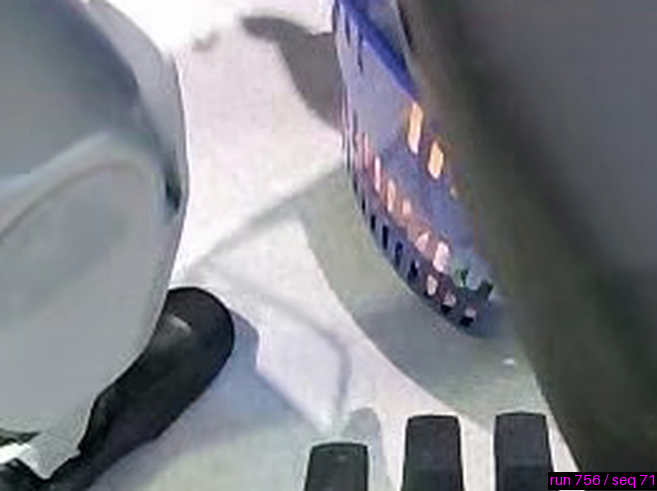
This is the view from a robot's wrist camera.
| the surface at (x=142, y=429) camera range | 20 inches |
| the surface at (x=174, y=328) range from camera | 21 inches |
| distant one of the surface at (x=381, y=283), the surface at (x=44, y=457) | the surface at (x=381, y=283) |
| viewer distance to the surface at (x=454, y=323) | 22 inches |
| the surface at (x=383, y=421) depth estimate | 22 inches |
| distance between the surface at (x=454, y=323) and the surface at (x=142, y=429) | 9 inches |
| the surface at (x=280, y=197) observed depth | 24 inches |
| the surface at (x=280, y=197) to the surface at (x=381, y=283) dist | 4 inches |
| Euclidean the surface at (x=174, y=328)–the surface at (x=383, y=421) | 6 inches |
